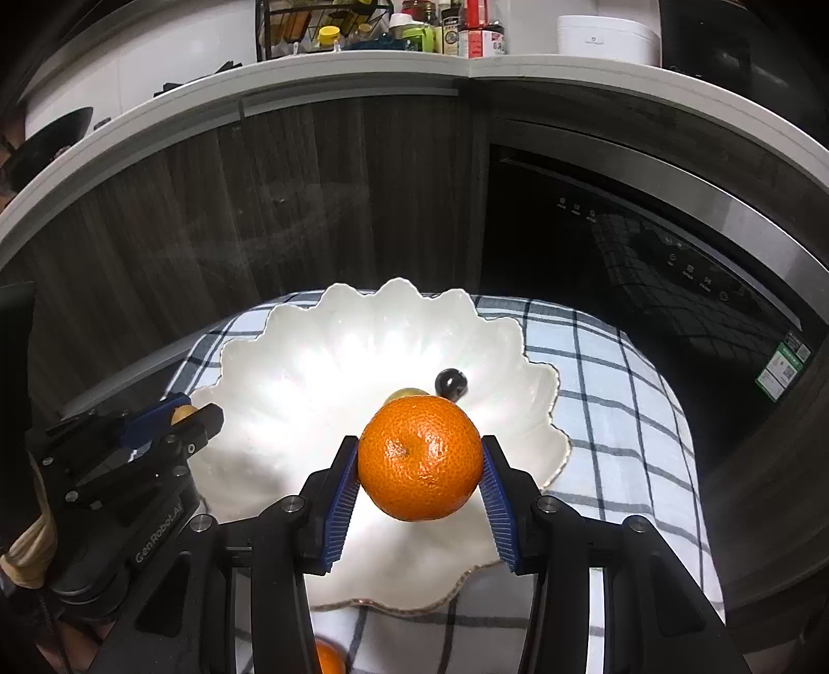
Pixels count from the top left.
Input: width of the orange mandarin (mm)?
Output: 41 millimetres
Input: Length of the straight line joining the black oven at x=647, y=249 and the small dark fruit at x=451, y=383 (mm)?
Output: 318 millimetres
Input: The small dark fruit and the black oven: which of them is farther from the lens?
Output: the black oven
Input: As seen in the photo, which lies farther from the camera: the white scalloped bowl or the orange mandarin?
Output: the white scalloped bowl
